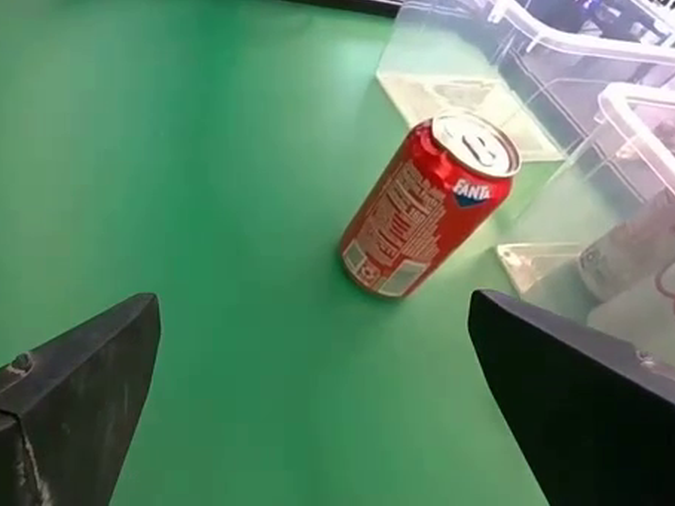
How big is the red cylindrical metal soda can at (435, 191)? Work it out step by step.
Real span ≈ 12.8 cm
Edges: (359, 283), (491, 124)
Apparent span = √((491 − 359)² + (283 − 124)²) = 207 px
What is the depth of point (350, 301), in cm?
32.8
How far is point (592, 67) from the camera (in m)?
0.374
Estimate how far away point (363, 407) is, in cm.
28.4
